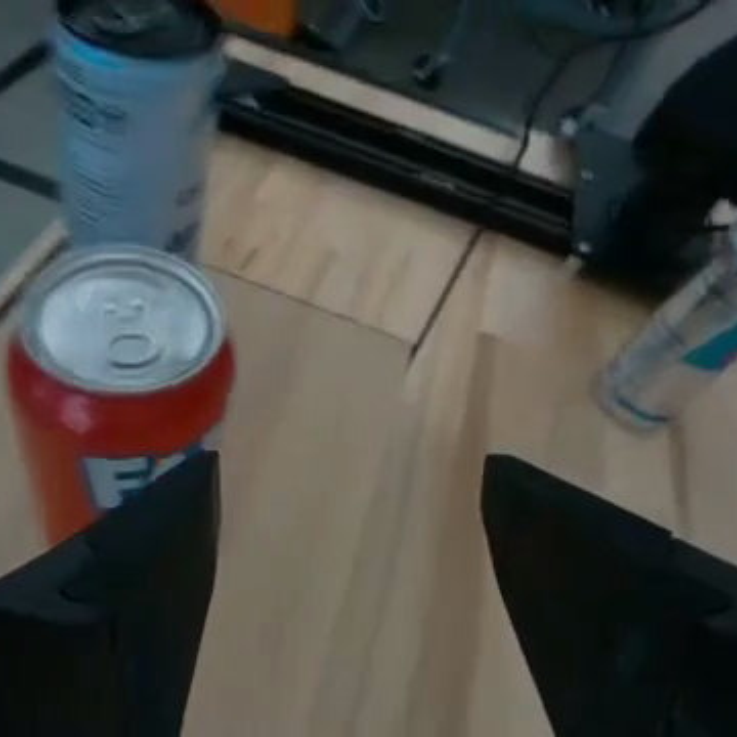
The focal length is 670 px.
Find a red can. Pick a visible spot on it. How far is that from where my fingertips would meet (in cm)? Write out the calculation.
Where the fingertips would meet: at (369, 491), depth ≈ 11.0 cm
Red can: at (119, 351), depth ≈ 17.5 cm
Forward = object depth − fingertip depth = 17.5 − 11.0 = 6.5 cm
Right of the fingertips ≈ -6.0 cm
Down from the fingertips ≈ -2.5 cm
Distance = √(forward² + right² + down²) = √(6.5² + (-6.0)² + (-2.5)²) = 9.2 cm
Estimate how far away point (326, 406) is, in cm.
32.8
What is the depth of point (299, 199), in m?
0.504
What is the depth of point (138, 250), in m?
0.196
